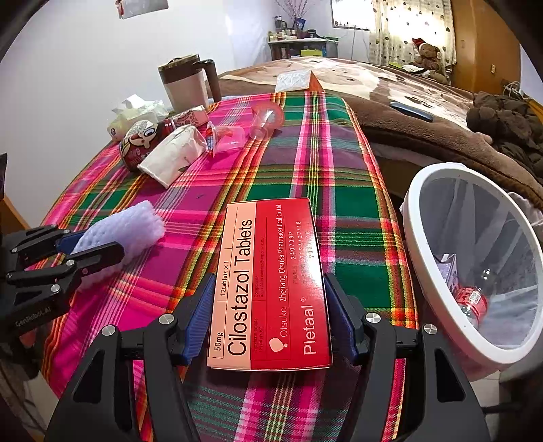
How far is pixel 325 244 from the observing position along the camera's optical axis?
0.450ft

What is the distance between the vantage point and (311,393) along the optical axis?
7.9cm

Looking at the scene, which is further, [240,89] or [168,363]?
[240,89]

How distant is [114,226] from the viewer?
12.7cm

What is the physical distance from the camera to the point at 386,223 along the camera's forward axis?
14.1 centimetres

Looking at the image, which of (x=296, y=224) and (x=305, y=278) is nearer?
(x=305, y=278)

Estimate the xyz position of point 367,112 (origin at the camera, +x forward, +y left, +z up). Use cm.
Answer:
(42.2, -25.1, 28.2)

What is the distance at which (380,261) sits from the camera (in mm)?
123

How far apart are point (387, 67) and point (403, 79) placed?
1.392 feet

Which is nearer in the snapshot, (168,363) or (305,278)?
(168,363)

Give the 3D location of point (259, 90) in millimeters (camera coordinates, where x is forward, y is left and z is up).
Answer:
(597, 24, 454)

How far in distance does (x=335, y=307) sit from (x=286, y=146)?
18.4 cm

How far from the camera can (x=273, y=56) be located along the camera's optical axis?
1840 mm

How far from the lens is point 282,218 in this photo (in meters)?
0.13

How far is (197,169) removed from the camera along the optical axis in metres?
0.21

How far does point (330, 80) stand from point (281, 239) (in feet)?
2.81

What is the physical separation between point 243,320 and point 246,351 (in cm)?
1.5

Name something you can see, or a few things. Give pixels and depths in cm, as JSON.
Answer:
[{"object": "red tablet box", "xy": [272, 289], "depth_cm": 10.2}]
